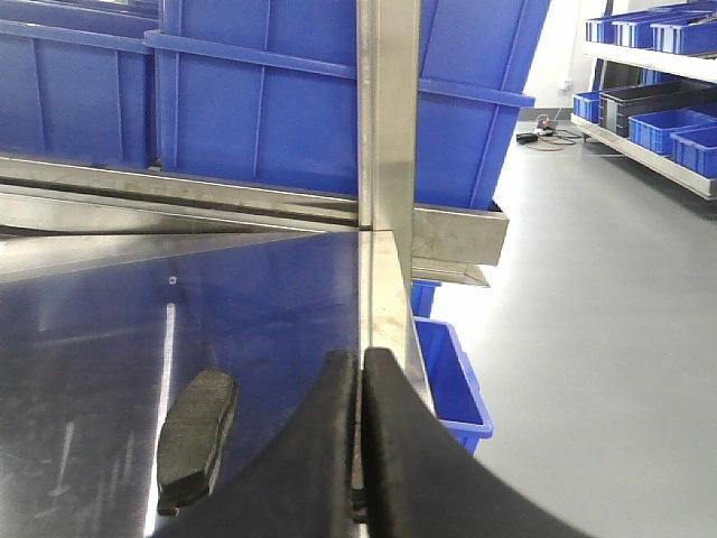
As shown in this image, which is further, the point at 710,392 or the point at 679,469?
the point at 710,392

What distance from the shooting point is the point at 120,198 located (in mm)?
658

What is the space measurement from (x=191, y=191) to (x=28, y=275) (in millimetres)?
200

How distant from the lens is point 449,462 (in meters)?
0.075

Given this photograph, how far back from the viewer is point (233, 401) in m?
0.359

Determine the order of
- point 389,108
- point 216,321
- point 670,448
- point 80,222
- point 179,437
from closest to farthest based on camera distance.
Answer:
point 179,437 < point 216,321 < point 389,108 < point 80,222 < point 670,448

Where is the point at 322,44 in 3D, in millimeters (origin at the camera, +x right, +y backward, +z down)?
(-43, -653, -242)

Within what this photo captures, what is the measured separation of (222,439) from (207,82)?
1.547 ft

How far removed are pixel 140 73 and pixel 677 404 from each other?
159.2cm

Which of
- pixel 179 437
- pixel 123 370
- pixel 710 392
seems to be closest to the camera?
pixel 179 437

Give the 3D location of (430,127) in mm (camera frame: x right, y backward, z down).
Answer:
(90, -697, -155)

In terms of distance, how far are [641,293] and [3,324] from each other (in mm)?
2173

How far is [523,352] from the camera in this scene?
179.7cm

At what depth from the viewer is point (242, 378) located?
0.392 meters

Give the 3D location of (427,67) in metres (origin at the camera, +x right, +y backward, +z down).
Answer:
(0.083, -0.670, -0.220)

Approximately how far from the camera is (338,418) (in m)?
0.090

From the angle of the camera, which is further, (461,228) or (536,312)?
(536,312)

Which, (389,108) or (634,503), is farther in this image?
(634,503)

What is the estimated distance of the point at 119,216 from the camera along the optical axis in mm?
636

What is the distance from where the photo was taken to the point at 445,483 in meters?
0.069

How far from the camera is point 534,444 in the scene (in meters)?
1.433

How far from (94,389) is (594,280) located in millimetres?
2173

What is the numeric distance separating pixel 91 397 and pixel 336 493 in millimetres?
355
